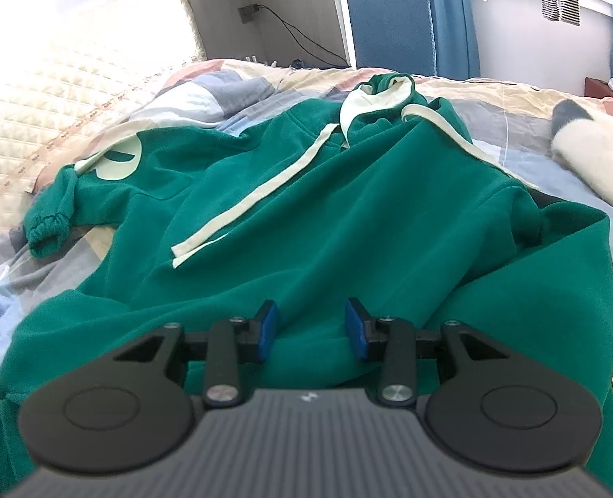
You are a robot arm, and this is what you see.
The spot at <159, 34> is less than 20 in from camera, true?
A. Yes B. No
B.
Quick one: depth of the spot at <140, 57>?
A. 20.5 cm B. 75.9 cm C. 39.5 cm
B.
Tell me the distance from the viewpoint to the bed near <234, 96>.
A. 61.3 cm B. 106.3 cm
A.
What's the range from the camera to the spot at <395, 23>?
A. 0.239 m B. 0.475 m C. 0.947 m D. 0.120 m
C.
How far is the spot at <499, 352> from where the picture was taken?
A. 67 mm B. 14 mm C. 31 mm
A.
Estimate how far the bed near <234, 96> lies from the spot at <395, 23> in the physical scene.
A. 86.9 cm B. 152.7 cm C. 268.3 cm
A.
